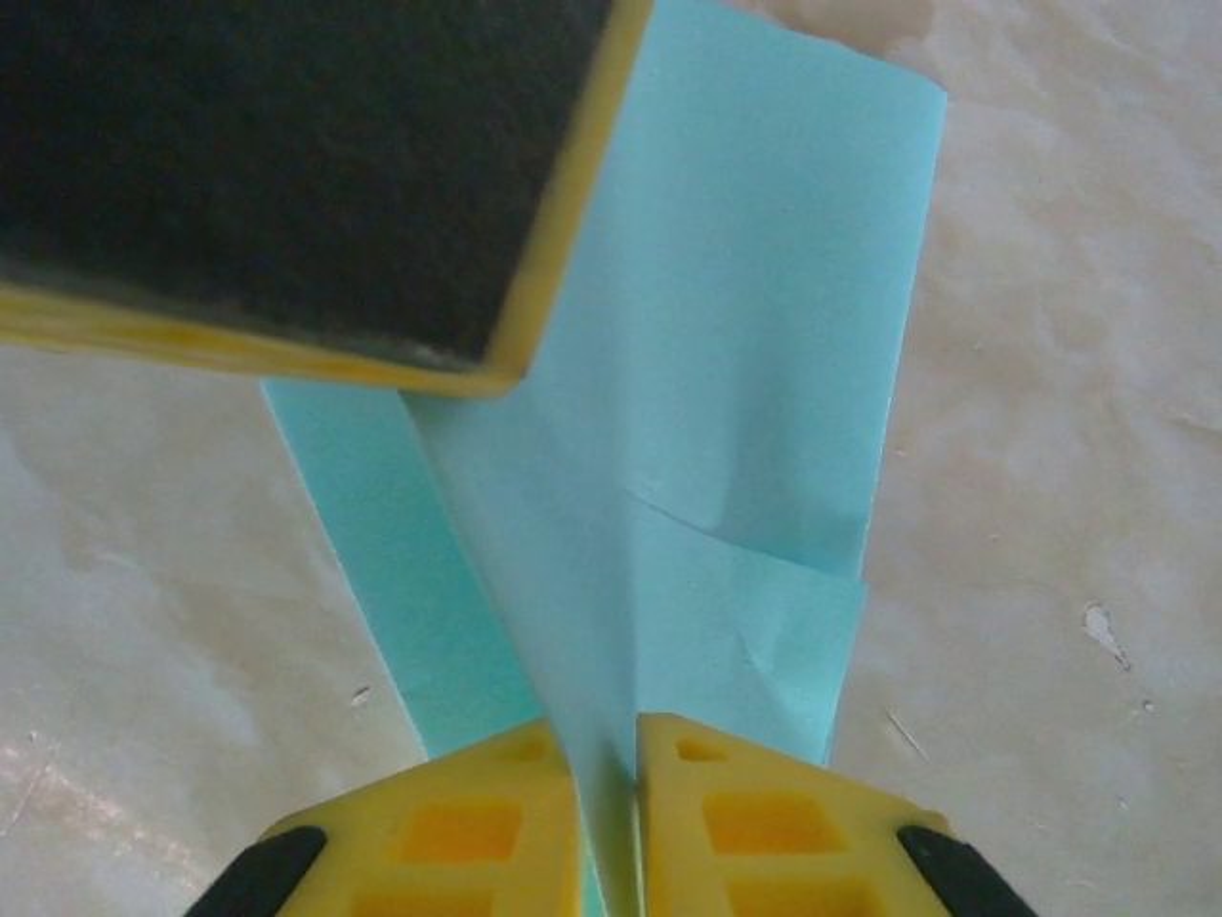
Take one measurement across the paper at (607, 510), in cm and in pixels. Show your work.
Physical size ≈ 12.7 cm
Opposite edges: (409, 705), (927, 197)
Apparent size = √((927 - 409)² + (705 - 197)²) = 726 px
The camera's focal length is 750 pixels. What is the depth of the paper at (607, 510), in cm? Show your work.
Depth = focal length × physical size / apparent size = 750 × 12.7 / 726 = 13.1 cm
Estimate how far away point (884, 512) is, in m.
0.128
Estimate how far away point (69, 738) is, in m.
0.102
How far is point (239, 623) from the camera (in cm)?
10.8
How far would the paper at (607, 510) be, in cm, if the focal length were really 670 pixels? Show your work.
Depth = focal length × physical size / apparent size = 670 × 12.7 / 726 = 11.7 cm
